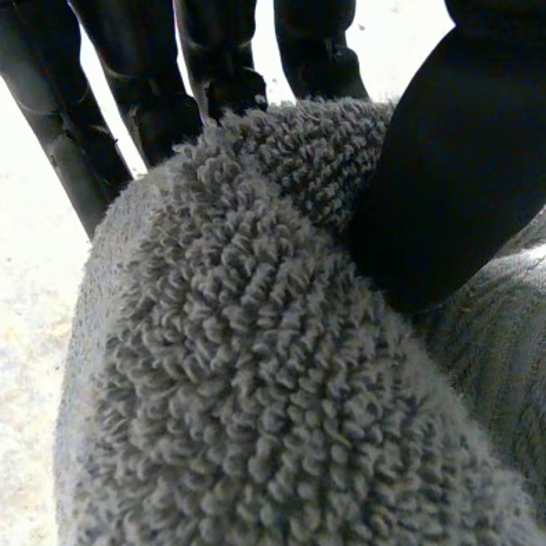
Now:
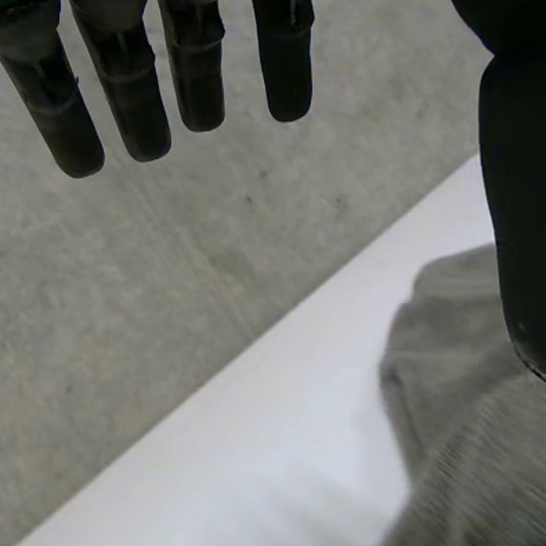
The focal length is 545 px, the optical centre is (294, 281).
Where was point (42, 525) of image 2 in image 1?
out of view
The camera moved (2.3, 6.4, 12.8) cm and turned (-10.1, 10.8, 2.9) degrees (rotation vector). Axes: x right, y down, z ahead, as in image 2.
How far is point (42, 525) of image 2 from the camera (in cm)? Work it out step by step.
Match in image 1: out of view, so can't triangulate
Depth by eye ~ 59.6 cm
